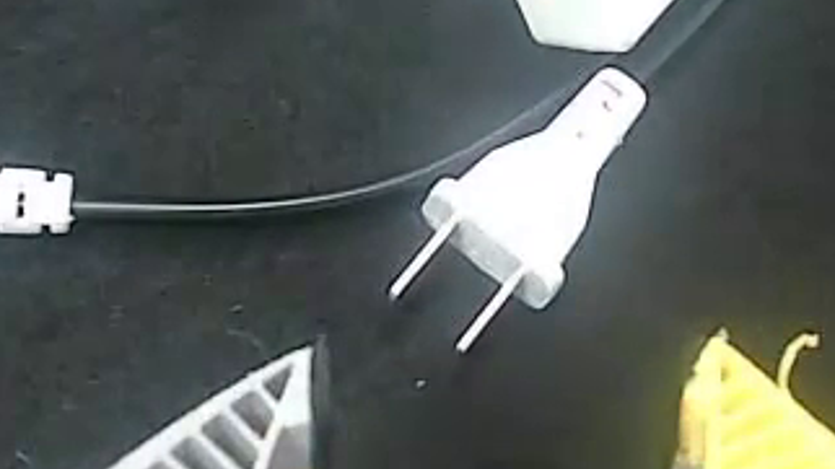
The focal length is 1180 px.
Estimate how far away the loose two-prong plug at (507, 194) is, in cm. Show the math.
Physical span ≈ 2.1 cm
Opposite edges: (462, 174), (585, 230)
Span in pixels = √((585 - 462)² + (230 - 174)²) = 135 px
Depth = focal length × physical span / span in pixels = 1180 × 2.1 / 135 = 18.4 cm
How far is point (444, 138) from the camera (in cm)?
19.0
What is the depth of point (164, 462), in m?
0.106
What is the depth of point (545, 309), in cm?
18.4
